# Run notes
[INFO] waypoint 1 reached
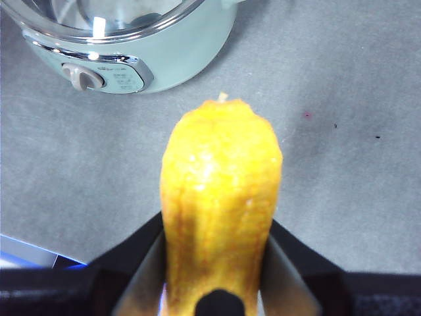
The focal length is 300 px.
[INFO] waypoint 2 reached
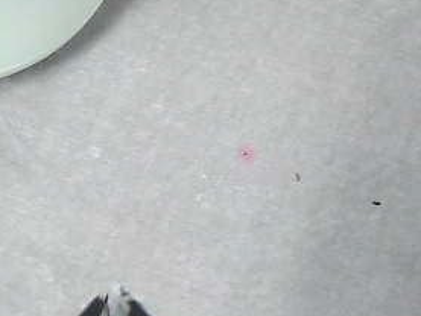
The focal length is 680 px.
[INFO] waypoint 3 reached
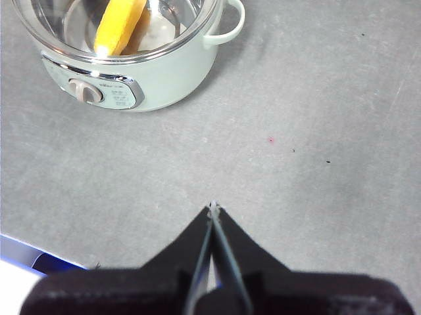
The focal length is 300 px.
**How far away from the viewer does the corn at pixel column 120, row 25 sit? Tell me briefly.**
Close to 367 mm.

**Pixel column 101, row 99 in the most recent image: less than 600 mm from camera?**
Yes

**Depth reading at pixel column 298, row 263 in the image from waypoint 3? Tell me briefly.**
It's 398 mm away.

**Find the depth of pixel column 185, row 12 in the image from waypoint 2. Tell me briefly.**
It's about 490 mm away.

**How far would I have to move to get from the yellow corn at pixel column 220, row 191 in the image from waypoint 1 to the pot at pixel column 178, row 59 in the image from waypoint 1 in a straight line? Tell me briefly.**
About 251 mm apart.

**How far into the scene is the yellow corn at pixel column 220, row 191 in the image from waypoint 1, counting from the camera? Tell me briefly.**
Approximately 84 mm.

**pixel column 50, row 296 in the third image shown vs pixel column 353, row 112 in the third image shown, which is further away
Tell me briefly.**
Pixel column 353, row 112 in the third image shown lies farther out.

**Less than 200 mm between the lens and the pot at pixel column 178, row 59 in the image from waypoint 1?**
No

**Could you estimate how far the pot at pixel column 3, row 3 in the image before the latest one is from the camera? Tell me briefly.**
Its depth is about 357 mm.

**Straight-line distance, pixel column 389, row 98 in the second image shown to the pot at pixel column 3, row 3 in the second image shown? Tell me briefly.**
They're about 272 mm apart.

